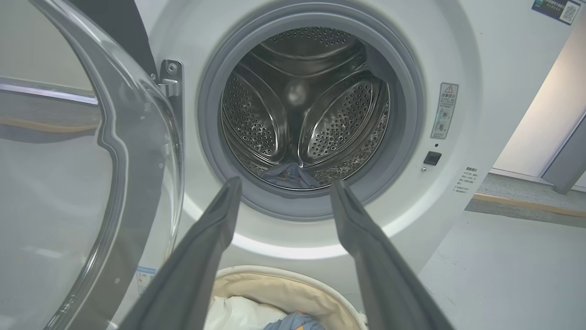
How far back from the lens is the steel drum located at (302,109), in cm? Tell me briefly. -> The depth is 65.7 cm.
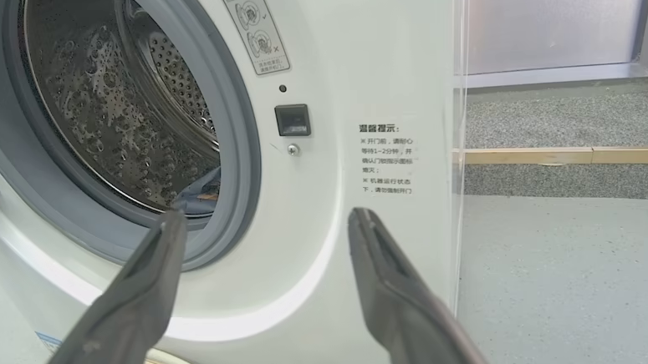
How far back from the lens is the wooden floor strip located at (628,156), in cm? Tell me briefly. -> The depth is 86.0 cm.
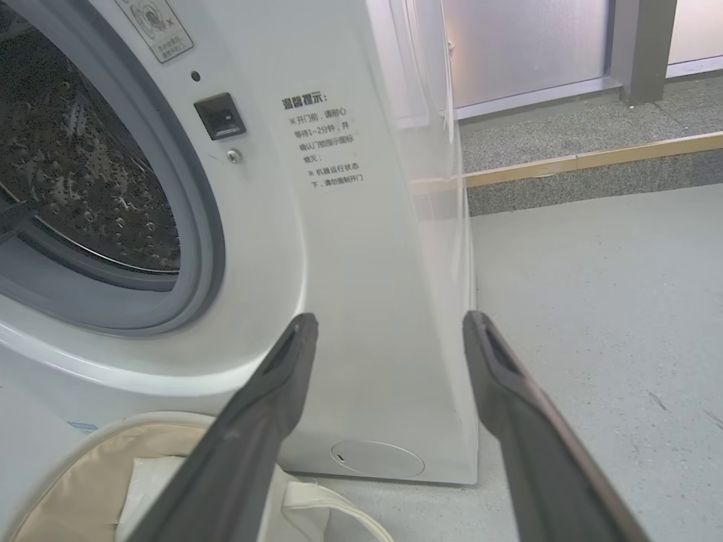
How far back from the lens is the spot at (257,165), in cm? Tell me briefly. -> The depth is 22.5 cm.
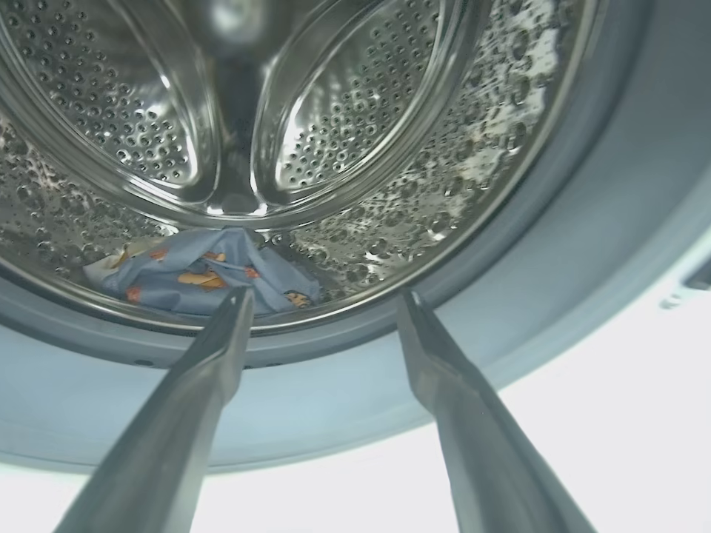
How far back from the lens is the spot at (297,393), in cm? Tell me briefly. -> The depth is 22.0 cm.
